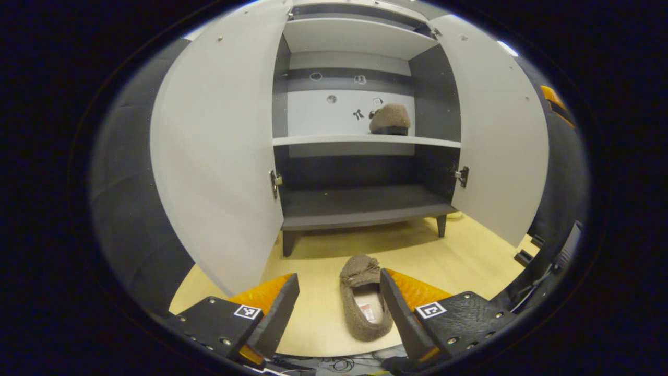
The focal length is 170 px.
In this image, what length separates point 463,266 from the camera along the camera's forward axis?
0.33m

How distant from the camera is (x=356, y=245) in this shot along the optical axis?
475 mm

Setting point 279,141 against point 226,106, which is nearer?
point 226,106

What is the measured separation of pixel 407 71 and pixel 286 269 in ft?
2.99

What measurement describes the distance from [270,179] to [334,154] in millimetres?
304

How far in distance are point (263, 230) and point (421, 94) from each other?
2.290ft

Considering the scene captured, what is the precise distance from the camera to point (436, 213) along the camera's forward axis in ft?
1.31

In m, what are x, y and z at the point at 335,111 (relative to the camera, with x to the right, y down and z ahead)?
(-0.001, -0.320, 0.534)

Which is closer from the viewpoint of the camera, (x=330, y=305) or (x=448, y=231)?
(x=330, y=305)

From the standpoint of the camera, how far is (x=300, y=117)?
538mm

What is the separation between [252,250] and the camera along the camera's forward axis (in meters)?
0.22

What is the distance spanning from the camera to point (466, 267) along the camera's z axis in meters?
0.33

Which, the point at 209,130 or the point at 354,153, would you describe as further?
the point at 354,153

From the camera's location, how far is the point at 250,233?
226 mm

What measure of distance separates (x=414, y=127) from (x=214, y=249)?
2.359 ft

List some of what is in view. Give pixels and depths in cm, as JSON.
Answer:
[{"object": "cabinet", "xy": [359, 203], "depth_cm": 46.4}, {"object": "pale wooden floor", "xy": [458, 260], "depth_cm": 36.0}]

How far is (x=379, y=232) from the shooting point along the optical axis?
53.3 cm

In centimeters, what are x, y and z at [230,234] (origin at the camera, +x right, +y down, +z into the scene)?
(-13.2, 6.2, 17.4)
